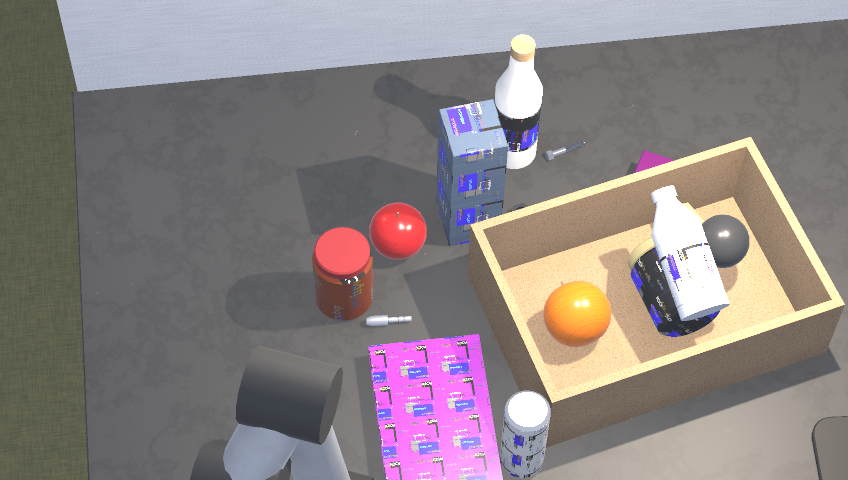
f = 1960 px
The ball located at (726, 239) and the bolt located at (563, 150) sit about 0.29 m from each other.
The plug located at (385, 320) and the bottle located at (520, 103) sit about 0.32 m from each other.
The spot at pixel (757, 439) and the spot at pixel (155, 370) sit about 0.74 m from each other.
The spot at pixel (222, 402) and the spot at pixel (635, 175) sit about 0.58 m from each other.
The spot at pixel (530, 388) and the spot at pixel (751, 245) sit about 0.38 m from each other.
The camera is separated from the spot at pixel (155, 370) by 2.43 m.
